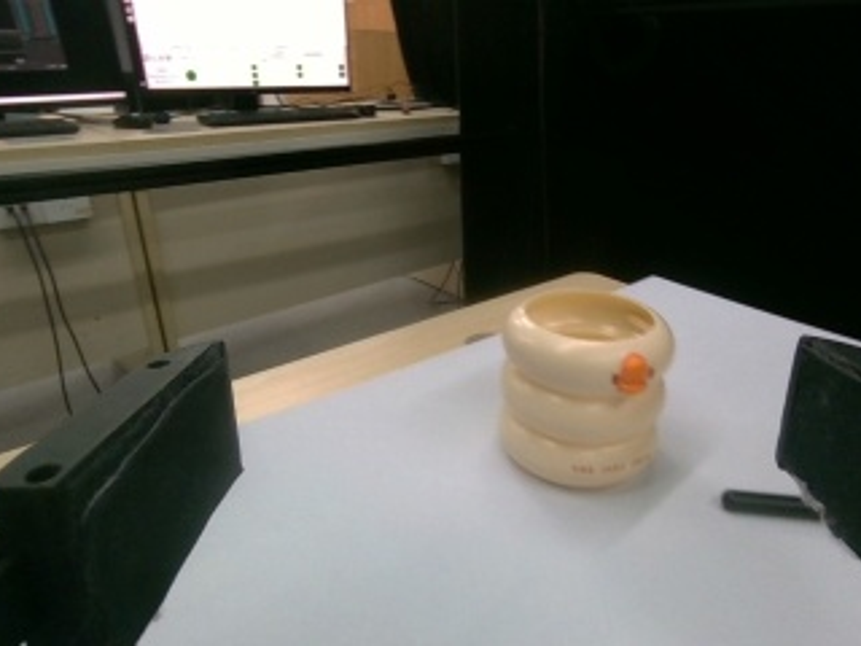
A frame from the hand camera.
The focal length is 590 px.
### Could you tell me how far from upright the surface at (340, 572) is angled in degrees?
~90°.

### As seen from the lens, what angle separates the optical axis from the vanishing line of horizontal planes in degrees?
~26°.

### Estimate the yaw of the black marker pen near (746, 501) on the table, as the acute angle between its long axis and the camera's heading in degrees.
~79°.

